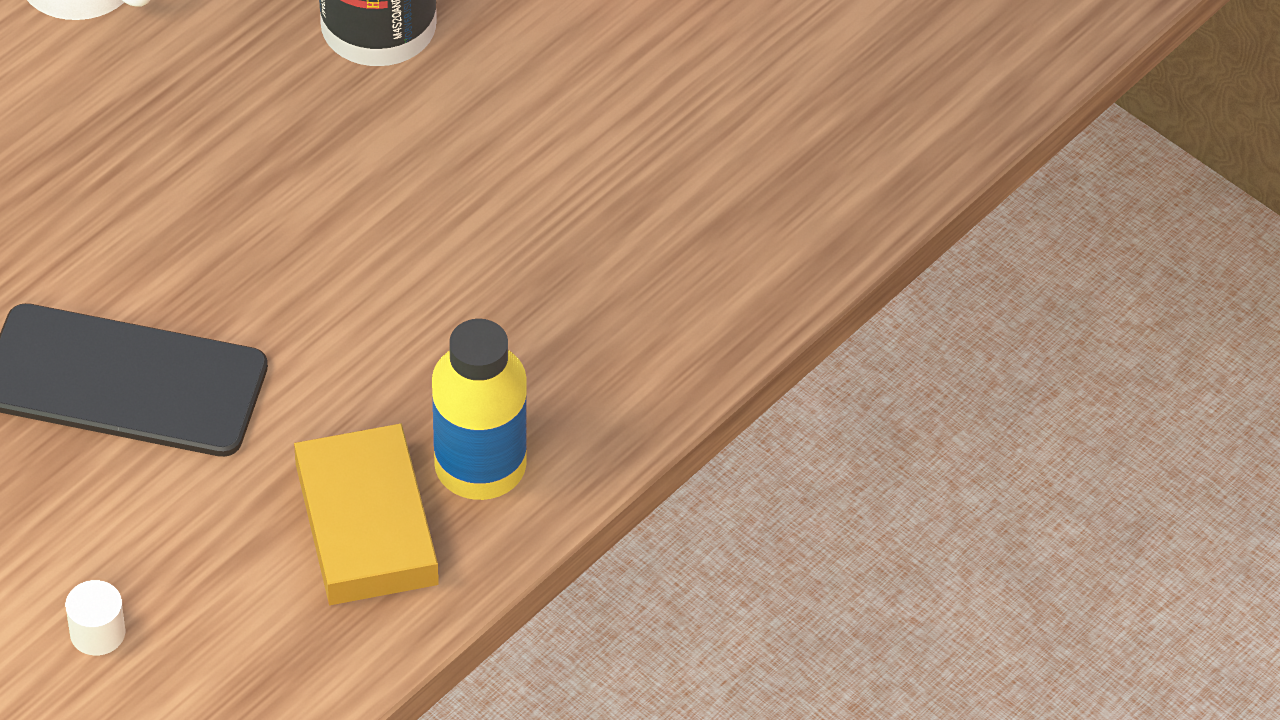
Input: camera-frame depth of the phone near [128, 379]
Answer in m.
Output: 2.35 m
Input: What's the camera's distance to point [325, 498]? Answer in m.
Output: 2.29 m
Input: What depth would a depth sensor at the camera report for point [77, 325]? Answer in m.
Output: 2.37 m
